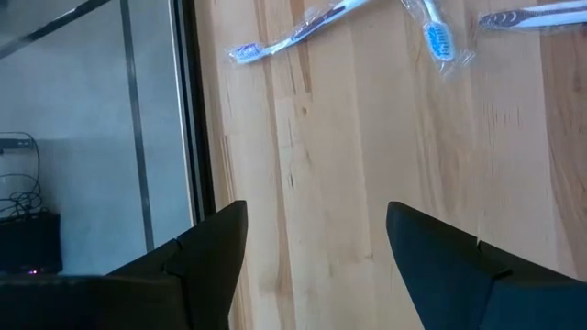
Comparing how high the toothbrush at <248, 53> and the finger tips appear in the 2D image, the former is higher.
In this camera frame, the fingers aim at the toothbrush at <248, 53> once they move up.
